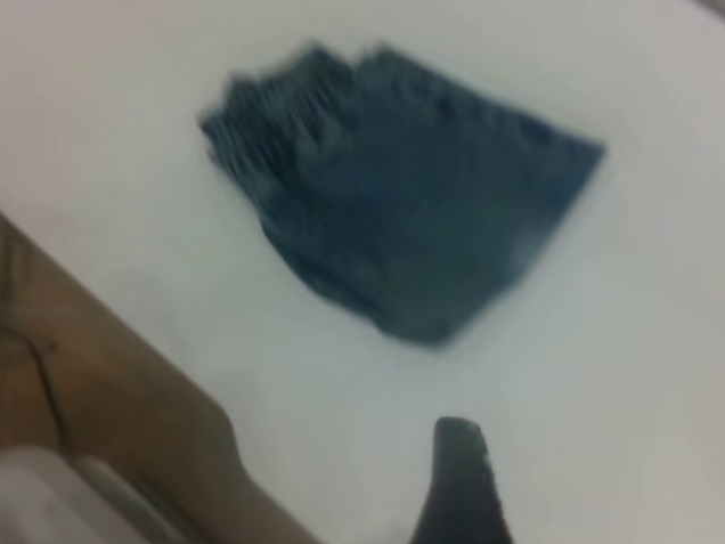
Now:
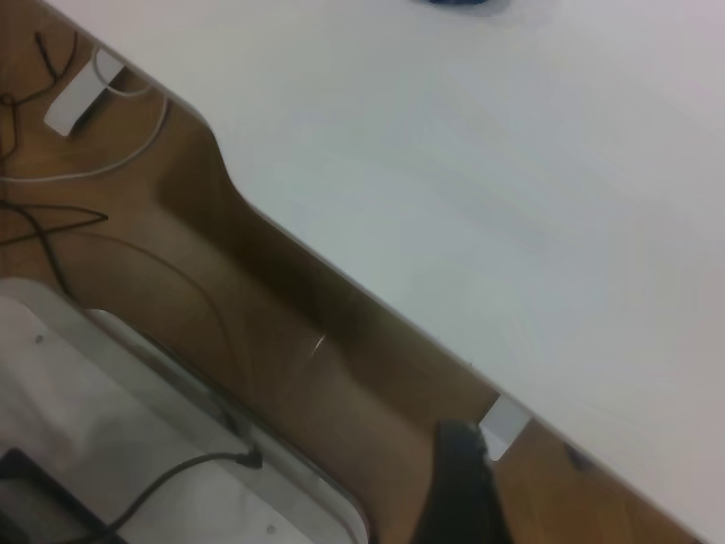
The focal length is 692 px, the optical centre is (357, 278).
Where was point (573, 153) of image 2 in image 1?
[502, 477]
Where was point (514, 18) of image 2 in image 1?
[465, 370]
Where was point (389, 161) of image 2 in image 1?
[371, 471]
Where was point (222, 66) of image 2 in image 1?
[255, 387]
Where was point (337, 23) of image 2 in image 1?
[340, 361]
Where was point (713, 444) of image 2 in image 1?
out of view
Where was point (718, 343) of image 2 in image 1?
out of view
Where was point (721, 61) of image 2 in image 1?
[608, 416]
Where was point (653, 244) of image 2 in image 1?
out of view
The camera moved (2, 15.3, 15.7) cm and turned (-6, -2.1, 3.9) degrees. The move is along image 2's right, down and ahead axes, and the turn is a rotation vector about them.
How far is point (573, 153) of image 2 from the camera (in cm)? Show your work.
In image 1: (502, 477)
Lens distortion: small
With the camera's turn undone = (502, 477) rotated by (6, 2.1, -3.9) degrees = (536, 391)
Disparity in y = 391 - 153 = 238 px
Pixels from centre = 391 - 278 = 113 px
Depth = (focal length × move down - pixels from centre × move ahead) / disparity = (692 × 15.3 - 113 × 15.7) / 238 = (10587.6 - 1774.1) / 238 = 8813.5 / 238 = 37.0 cm
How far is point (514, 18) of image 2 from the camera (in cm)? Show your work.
In image 1: (465, 370)
Lens distortion: small
With the camera's turn undone = (465, 370) rotated by (6, 2.1, -3.9) degrees = (494, 289)
Disparity in y = 289 - 18 = 271 px
Pixels from centre = 289 - 278 = 11 px
Depth = (focal length × move down - pixels from centre × move ahead) / disparity = (692 × 15.3 - 11 × 15.7) / 271 = (10587.6 - 172.7) / 271 = 10414.9 / 271 = 38.4 cm
